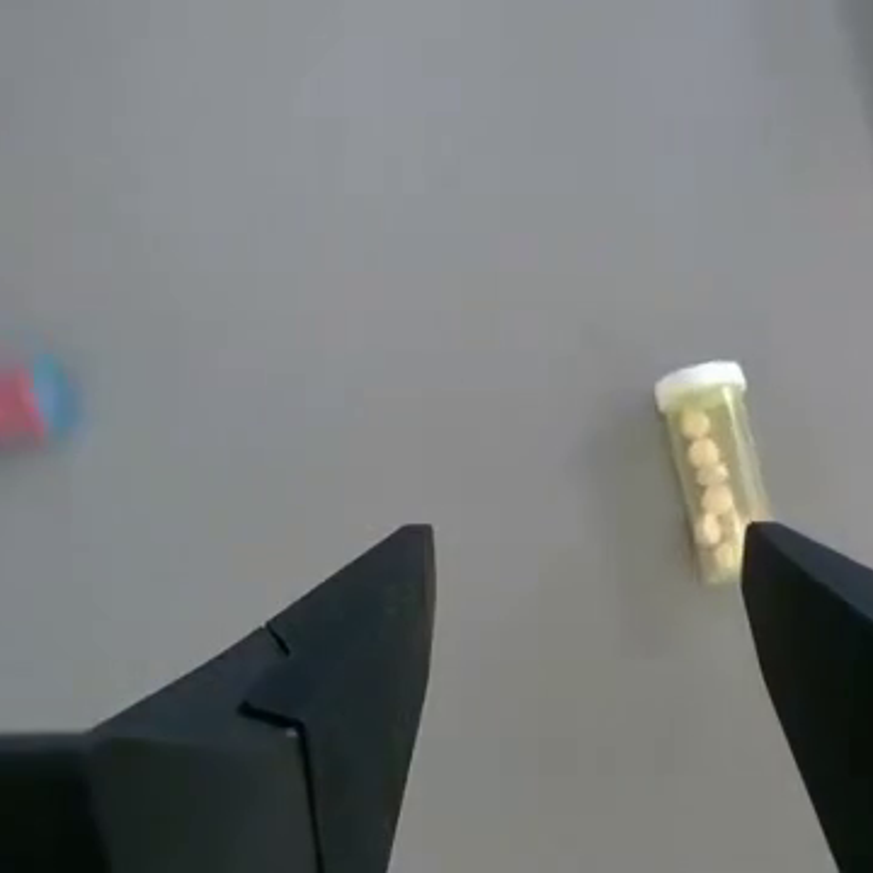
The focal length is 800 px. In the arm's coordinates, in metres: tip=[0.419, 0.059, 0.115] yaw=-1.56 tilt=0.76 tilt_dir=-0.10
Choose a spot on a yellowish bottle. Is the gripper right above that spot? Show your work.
Yellowish bottle: at (702, 389)
Going straight down, the gripper lands at: (529, 662)
Offset right in the picture: about 0.051 m
Offset up in the picture: about 0.079 m
Picture right, in the arm's axes = (cos(yaw), sin(yaw)) = (cos(-1.56), sin(-1.56)) = (0.011, -1.000)
Picture up, in the arm's axes = (-sin(yaw), cos(yaw)) = (1.000, 0.011)
Move = offset right * picture right + offset up * picture up = 0.051 * (0.011, -1.000) + 0.079 * (1.000, 0.011) = (0.080, -0.050) m
Goal = tip + move = (0.419, 0.059) + (0.080, -0.050) = (0.499, 0.009) m
Length of the move = sqrt(0.080^2 + (-0.050)^2) = 0.094 m
Lined up (within 0.02 m)? 0.094 >= 0.02, so no
